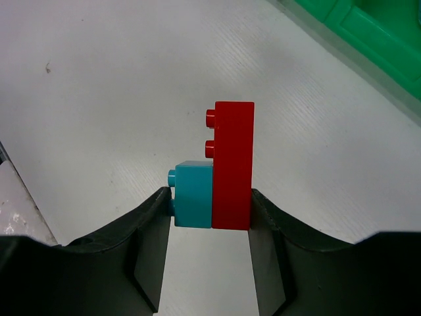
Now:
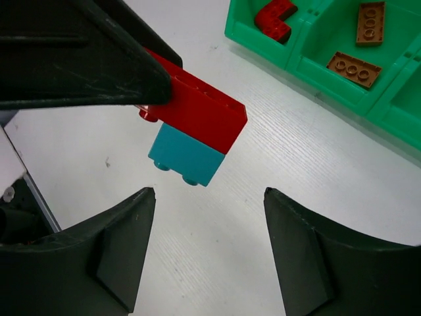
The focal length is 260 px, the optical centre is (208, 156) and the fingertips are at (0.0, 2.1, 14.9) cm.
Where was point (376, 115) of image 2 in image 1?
[336, 18]
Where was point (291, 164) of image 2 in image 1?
[240, 78]
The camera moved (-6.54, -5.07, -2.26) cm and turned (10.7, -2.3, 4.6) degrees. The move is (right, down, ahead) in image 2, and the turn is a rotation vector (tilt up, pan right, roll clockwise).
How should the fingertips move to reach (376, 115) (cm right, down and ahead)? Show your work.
In image 1: (336, 18)
Lens distortion: small
Corrected for the turn = (336, 18) rotated by (-10.7, 2.3, -4.6) degrees = (329, 64)
Disparity in y = 64 - 115 = -51 px
Pixels from centre = 64 - 156 = -92 px
Depth = (focal length * move down - pixels from centre * move ahead) / disparity = (260 * (-5.07) - (-92) * (-2.26)) / (-51) = (-1318.2 - 207.92) / (-51) = -1526.12 / (-51) = 29.9 cm
Right of the camera ≈ 19.6 cm
Down from the camera ≈ -4.8 cm
Offset = (right, down, depth) - fingertips = (19.6, -4.8, 29.9) - (0.0, 2.1, 14.9) = (19.6, -6.9, 15.0) cm
If I closed now, would that point be between the fingertips? no
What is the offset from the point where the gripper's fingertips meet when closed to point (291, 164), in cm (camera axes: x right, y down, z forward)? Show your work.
In image 1: (240, 78)
Lens distortion: small
Corrected for the turn = (240, 78) rotated by (-10.7, 2.3, -4.6) degrees = (245, 126)
Disparity in x = 245 - 291 = -46 px
Pixels from centre = 245 - 208 = 37 px
Depth = (focal length * move right - pixels from centre * move ahead) / disparity = (260 * (-6.54) - 37 * (-2.26)) / (-46) = (-1700.4 - (-83.62)) / (-46) = -1616.78 / (-46) = 35.1 cm
Right of the camera = (x - centre x) * depth / focal length = (291 - 208) * 35.1 / 260 = 11.2 cm
Down from the camera = (y - centre y) * depth / focal length = (164 - 156) * 35.1 / 260 = 1.1 cm
Offset = (right, down, depth) - fingertips = (11.2, 1.1, 35.1) - (0.0, 2.1, 14.9) = (11.2, -1.0, 20.2) cm
If I closed now, would that point be between the fingertips? no
